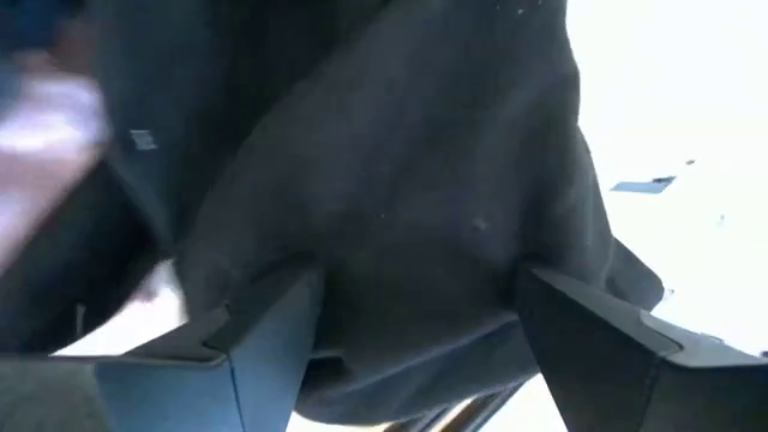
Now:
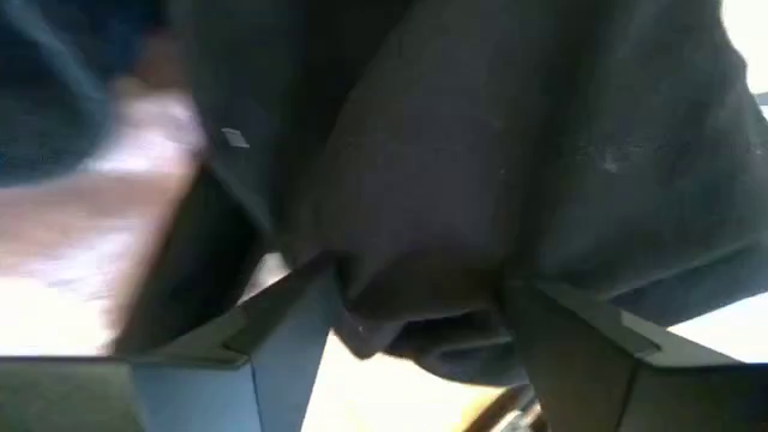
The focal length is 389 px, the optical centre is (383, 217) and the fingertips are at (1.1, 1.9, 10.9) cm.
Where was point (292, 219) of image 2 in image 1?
[191, 223]
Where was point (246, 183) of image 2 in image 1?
[150, 183]
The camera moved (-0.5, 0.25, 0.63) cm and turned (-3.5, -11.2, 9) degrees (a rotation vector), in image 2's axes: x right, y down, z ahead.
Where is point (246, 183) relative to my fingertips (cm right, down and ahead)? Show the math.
Same point in image 1: (150, 183)
Lens distortion: small
With the camera's turn undone = (150, 183) rotated by (3.5, 11.2, -9) degrees = (239, 191)
Disparity in y = 191 - 183 = 8 px, too small to triangulate
Depth: about 13.0 cm
Right of the camera = (x - centre x) * depth / focal length = (246 - 383) * 13.0 / 389 = -4.6 cm
Down from the camera = (y - centre y) * depth / focal length = (183 - 217) * 13.0 / 389 = -1.1 cm
Offset = (right, down, depth) - fingertips = (-4.6, -1.1, 13.0) - (1.1, 1.9, 10.9) = (-5.7, -3.0, 2.1) cm
Would closing now pinch that exact spot? no
